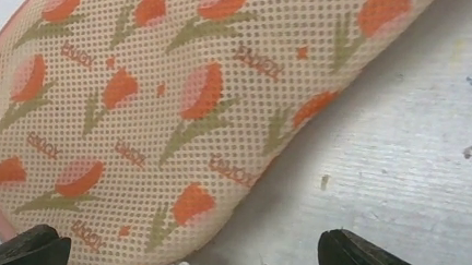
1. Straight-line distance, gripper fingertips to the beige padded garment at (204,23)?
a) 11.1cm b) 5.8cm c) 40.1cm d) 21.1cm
a
